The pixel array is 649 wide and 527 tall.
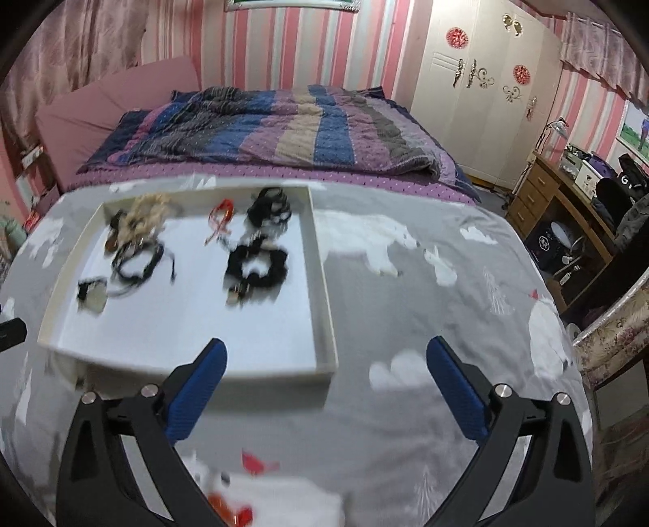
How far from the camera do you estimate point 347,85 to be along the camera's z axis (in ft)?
6.989

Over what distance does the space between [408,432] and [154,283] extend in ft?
0.968

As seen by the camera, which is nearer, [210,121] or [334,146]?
[334,146]

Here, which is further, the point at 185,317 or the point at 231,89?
the point at 231,89

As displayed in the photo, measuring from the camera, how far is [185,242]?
274 millimetres

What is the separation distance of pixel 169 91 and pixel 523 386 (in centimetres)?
276.2

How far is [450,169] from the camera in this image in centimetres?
99.3

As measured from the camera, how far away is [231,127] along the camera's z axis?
1097mm

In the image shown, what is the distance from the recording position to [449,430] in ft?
0.559

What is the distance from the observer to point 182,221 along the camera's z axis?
0.972ft

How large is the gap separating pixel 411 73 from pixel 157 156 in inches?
84.37

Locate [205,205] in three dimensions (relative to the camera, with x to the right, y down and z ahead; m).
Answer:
(-0.163, -0.083, 0.305)

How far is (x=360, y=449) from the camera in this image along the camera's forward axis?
0.160m

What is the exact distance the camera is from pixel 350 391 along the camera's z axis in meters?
0.193

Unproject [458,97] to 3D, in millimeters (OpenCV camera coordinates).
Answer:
(1197, -1510, 1611)

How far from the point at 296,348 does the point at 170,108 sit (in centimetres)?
171.9

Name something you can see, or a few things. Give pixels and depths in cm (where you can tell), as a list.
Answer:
- flowered chair (613,345)
- black scrunchie (256,266): 26.5 cm
- striped quilt (284,130): 108.0 cm
- wooden desk (556,195)
- grey cloth (406,308): 25.3 cm
- tray (325,292): 21.5 cm
